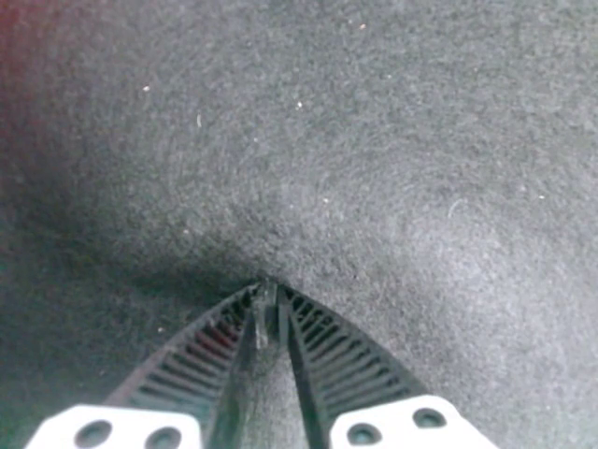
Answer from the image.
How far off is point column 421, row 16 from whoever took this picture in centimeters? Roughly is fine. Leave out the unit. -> 11
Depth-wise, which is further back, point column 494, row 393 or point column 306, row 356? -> point column 494, row 393
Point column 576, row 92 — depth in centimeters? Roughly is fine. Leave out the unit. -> 11
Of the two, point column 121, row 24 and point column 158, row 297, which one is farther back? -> point column 158, row 297
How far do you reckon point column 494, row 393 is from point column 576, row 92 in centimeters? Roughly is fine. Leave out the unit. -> 10
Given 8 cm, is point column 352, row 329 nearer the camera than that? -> no
